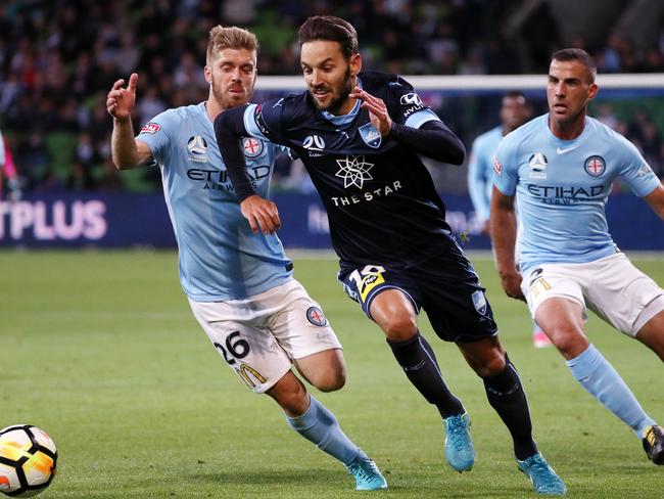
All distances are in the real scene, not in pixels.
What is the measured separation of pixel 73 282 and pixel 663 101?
11019 millimetres

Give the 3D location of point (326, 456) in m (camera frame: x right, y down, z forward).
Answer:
(-0.03, 1.20, 14.95)

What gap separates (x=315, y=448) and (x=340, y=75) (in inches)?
155

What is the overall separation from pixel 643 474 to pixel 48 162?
3641 centimetres

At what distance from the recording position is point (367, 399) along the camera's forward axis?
19.0 m

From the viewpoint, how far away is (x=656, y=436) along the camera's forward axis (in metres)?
13.0

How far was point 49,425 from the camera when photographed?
1667cm

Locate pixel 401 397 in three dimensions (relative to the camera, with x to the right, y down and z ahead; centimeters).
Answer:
(52, 110, 1927)

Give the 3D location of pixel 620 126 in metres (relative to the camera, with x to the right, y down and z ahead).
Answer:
(4.69, -2.00, 42.03)

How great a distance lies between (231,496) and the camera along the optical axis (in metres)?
12.5

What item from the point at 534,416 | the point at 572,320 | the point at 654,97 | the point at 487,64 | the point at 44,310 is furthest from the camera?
the point at 487,64

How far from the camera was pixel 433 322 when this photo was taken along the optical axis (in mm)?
12891

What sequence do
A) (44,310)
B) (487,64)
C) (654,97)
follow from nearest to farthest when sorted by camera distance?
(44,310)
(654,97)
(487,64)

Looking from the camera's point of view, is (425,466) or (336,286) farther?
(336,286)

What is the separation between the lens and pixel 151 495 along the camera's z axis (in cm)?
1246

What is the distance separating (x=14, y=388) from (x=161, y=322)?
8.77 metres

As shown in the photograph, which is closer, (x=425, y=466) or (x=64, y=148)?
(x=425, y=466)

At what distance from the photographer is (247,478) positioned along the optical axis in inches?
532

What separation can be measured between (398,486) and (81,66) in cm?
4051

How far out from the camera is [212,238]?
13.4 meters

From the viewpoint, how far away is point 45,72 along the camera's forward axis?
176 feet

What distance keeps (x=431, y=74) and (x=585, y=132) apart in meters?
36.0

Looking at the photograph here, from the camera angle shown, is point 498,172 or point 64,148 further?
point 64,148
